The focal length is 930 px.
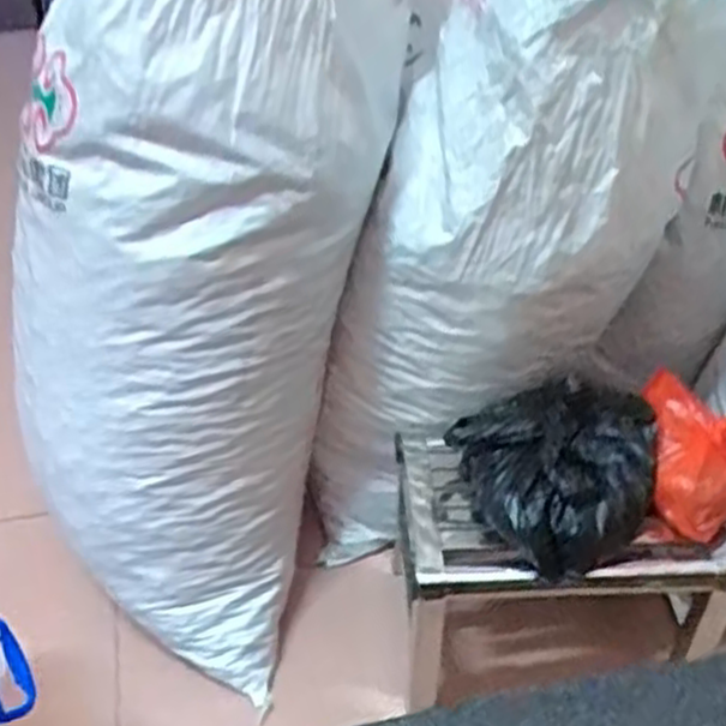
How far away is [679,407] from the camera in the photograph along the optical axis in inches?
34.45

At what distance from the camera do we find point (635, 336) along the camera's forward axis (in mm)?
1064

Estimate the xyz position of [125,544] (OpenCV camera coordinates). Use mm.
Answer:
(-230, 175, 896)

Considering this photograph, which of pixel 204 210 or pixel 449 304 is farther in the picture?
pixel 449 304

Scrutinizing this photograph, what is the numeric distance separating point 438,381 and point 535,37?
0.362 metres

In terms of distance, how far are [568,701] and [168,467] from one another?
0.572 metres

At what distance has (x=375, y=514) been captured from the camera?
1055 millimetres

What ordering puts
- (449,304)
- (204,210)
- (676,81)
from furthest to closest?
(449,304) → (204,210) → (676,81)

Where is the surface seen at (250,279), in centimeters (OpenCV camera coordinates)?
(-9.6, -7.1, 78.9)

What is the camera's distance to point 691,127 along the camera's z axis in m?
0.762

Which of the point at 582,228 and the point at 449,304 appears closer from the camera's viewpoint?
the point at 582,228

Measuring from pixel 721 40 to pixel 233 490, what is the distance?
58.4 cm

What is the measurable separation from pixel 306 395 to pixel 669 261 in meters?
0.399

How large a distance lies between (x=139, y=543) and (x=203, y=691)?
0.587ft

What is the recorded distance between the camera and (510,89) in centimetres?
72.8

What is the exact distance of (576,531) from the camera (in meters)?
0.786

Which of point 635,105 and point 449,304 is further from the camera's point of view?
point 449,304

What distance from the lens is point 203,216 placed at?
0.755 m

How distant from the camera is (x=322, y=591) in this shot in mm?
1035

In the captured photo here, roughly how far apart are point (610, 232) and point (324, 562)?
0.519 metres

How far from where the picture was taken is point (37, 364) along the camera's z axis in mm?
877

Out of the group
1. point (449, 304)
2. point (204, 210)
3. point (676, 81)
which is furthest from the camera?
point (449, 304)

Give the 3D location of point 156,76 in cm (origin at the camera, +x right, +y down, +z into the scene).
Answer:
(-15.9, -22.1, 71.7)
